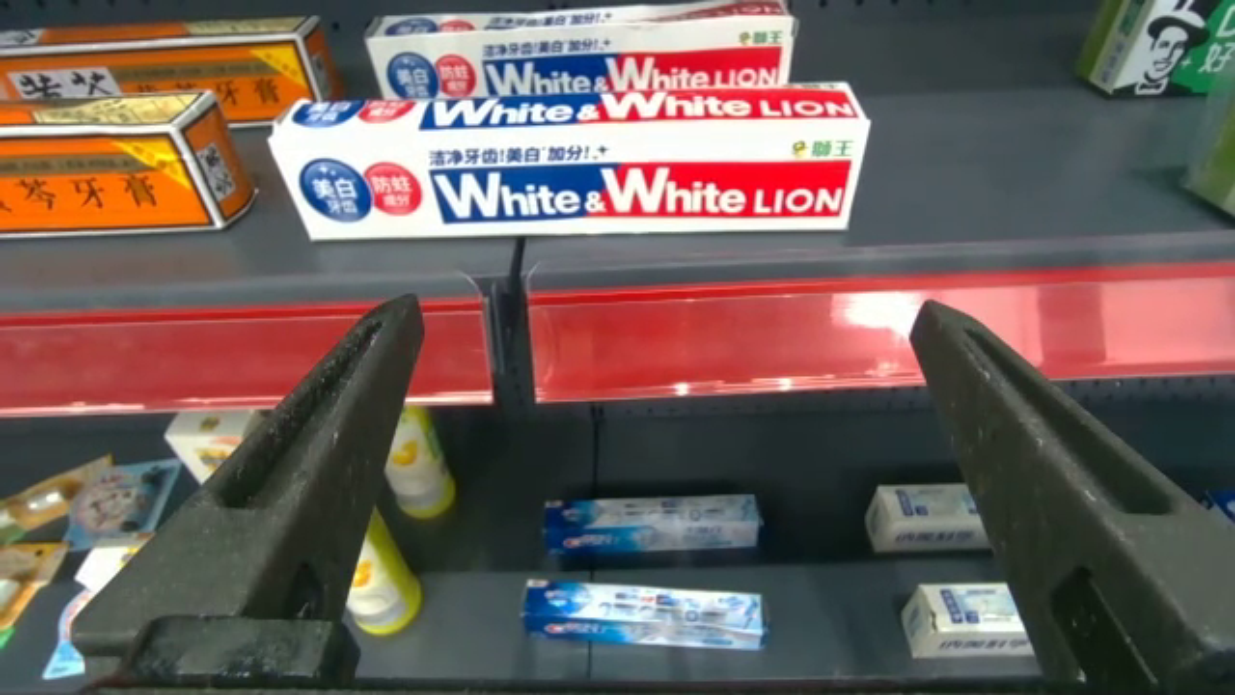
In terms of distance from the viewer, the white box located at (718, 41) is, compared with the blue box located at (614, 614), closer.
the on-screen vertical direction for getting the blue box located at (614, 614) to the white box located at (718, 41) is up
